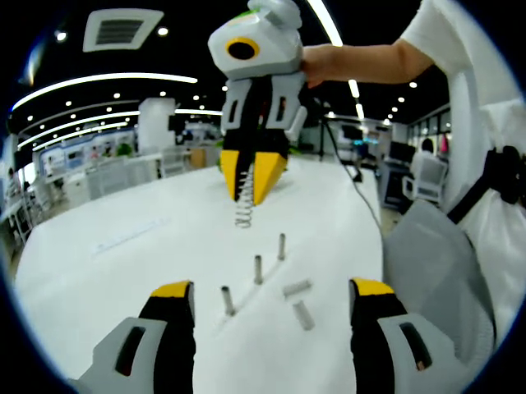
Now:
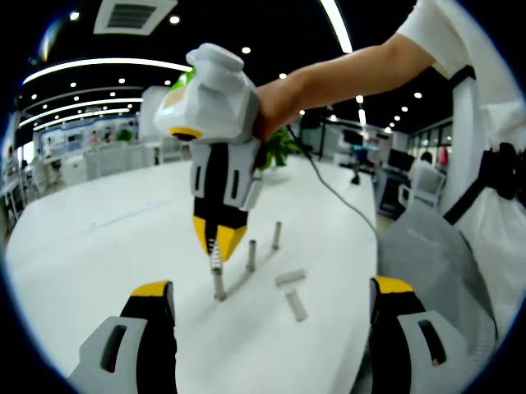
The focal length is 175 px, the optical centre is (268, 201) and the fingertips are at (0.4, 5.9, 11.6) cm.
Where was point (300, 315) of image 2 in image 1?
[307, 325]
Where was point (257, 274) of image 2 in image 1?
[265, 286]
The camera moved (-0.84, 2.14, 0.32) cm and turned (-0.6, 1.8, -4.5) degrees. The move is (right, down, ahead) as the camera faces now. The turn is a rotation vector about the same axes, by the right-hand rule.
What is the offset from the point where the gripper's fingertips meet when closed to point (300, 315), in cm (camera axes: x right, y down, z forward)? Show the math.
Same point in image 1: (307, 325)
Lens distortion: too large to triangulate
Depth ≈ 19.5 cm
Right of the camera ≈ 4.3 cm
Down from the camera ≈ 15.4 cm
Offset = (right, down, depth) - fingertips = (4.3, 15.4, 19.5) - (0.4, 5.9, 11.6) = (3.9, 9.5, 7.9) cm
Between the fingers? no
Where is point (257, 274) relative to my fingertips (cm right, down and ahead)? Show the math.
Same point in image 1: (265, 286)
Lens distortion: too large to triangulate
Depth ≈ 26.7 cm
Right of the camera ≈ -1.8 cm
Down from the camera ≈ 12.0 cm
Offset = (right, down, depth) - fingertips = (-1.8, 12.0, 26.7) - (0.4, 5.9, 11.6) = (-2.2, 6.1, 15.1) cm
Between the fingers? no
